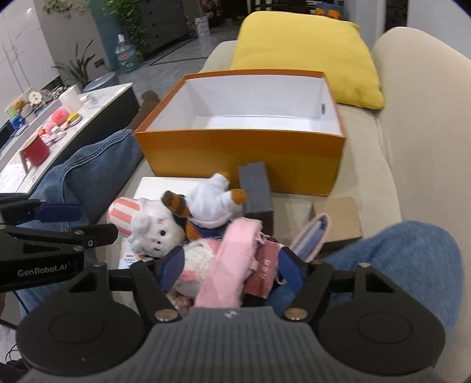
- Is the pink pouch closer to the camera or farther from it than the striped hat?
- Closer.
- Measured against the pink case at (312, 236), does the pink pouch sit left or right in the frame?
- Left.
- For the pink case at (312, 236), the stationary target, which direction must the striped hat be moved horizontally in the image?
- Right.
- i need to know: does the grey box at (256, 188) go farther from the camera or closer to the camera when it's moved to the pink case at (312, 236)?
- Closer.
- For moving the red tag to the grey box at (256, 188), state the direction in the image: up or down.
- Up.
